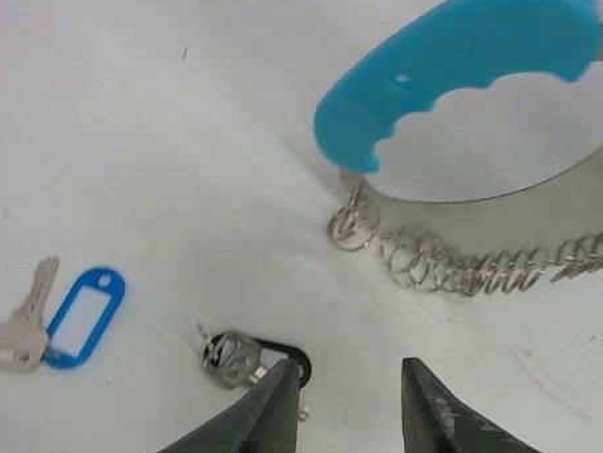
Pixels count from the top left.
Q: Plotting raw top-origin pixel (x, y) centers on a standard y-up chart, which point sits nearer the chart's top, the blue tag seen at (77, 326) or the light blue curved segment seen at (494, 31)?
A: the blue tag
Q: If fog creeps into the image from the top edge, which of the blue tag seen at (77, 326) or the light blue curved segment is swallowed first?
A: the light blue curved segment
Q: To drag the light blue curved segment toward the centre of the photo, which way should it be pulled, left or right?
A: left
Q: If a sheet slid horizontally across the camera's lens and covered the light blue curved segment before the blue tag seen at (77, 326), which side did it come in from, right or left?
A: right
Q: A gripper starting at the camera moves straight at a fixed speed. Which of the light blue curved segment or the blue tag seen at (77, 326) takes more time to reach?
A: the blue tag
Q: If the camera swivels sideways, in which direction, right or left, is the blue tag seen at (77, 326) lost before it is ever centred?
A: right
